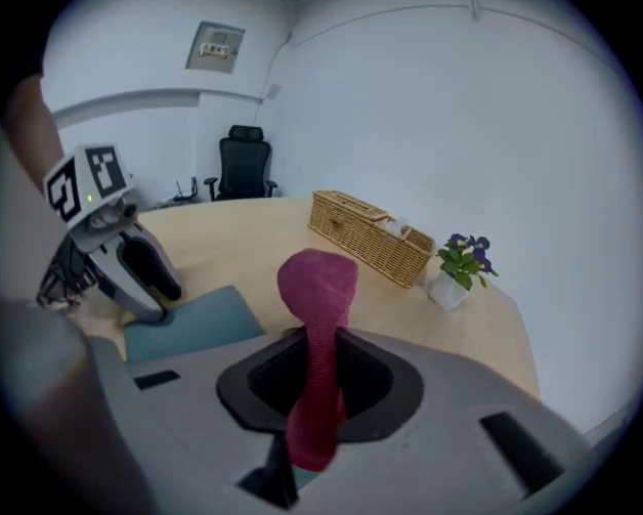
### The surface at column 292, row 200 is how far from the camera? In centimeters, please. No need to be exact. Answer in a sentence.
Looking through the camera, the surface at column 292, row 200 is about 60 cm away.

### i need the depth for the limp magenta knit cloth at column 318, row 289
In centimeters, please. No need to be exact. Answer in a sentence.
Seen from the camera, the limp magenta knit cloth at column 318, row 289 lies at a depth of 11 cm.

### dist the surface at column 292, row 200 to the limp magenta knit cloth at column 318, row 289? In centimeters, please. No need to be exact. Answer in a sentence.
The direct distance between the surface at column 292, row 200 and the limp magenta knit cloth at column 318, row 289 works out to 57 cm.

### Is the surface at column 449, row 316 more remote from the camera than the surface at column 367, row 183?
no

### Which one is more in the foreground, the surface at column 378, row 115 or the surface at column 299, row 271? Answer in a sentence.
Out of the surface at column 378, row 115 and the surface at column 299, row 271, closest to the camera is the surface at column 299, row 271.

### Checking: how far is the surface at column 365, row 168 from my camera right now? In centimeters, please. No need to be exact. Answer in a sentence.
The range from the camera to the surface at column 365, row 168 is 82 cm.

### For this image, determine the depth of the surface at column 399, row 188. In centimeters, please. No need to be exact. Answer in a sentence.
From where the picture was taken, the surface at column 399, row 188 is about 72 cm away.

### dist the surface at column 365, row 168 to the surface at column 399, row 188? In centimeters, please. No need to be exact. Answer in a sentence.
Taking depth into account, the surface at column 365, row 168 and the surface at column 399, row 188 are 25 cm apart.

